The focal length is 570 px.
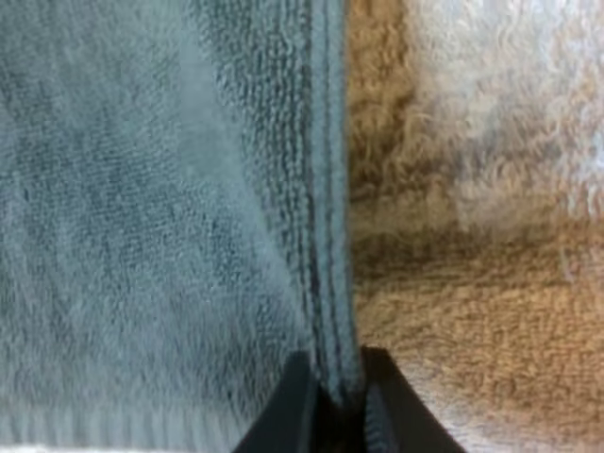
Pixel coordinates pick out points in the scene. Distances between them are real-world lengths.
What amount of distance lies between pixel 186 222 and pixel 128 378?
0.185 feet

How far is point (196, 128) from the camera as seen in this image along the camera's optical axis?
15.6 cm

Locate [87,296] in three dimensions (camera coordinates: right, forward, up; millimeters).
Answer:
(-70, 181, -19)

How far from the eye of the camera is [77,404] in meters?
0.190

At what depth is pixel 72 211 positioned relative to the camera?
0.575 feet

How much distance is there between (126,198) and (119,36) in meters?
0.045

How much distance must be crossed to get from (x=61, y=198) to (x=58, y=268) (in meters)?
0.023

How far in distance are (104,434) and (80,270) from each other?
2.13 inches

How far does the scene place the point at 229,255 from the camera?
0.159 meters

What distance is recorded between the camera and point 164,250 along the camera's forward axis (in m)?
0.171

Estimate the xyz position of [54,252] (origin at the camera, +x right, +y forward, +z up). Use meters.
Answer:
(-0.079, 0.180, -0.005)

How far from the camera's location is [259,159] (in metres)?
0.144

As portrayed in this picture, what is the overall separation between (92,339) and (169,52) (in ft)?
0.307

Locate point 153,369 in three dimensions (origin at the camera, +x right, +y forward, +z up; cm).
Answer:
(-4.8, 18.0, -4.2)

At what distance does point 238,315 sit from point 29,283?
72 millimetres

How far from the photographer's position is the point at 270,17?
137 mm

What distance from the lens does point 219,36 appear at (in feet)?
0.469

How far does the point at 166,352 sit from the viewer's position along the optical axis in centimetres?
17.7
